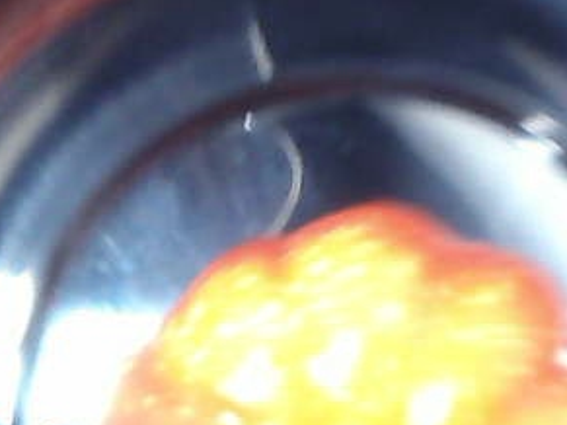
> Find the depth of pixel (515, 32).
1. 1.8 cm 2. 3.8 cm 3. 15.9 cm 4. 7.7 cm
3.
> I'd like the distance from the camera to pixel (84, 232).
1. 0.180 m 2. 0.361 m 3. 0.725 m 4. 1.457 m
1.
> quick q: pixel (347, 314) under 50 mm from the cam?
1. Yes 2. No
2.
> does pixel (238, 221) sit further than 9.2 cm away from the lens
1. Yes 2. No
1.
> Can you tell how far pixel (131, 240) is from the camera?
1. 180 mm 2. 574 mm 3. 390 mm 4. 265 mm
1.
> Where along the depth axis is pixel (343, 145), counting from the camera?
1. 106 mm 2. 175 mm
2.
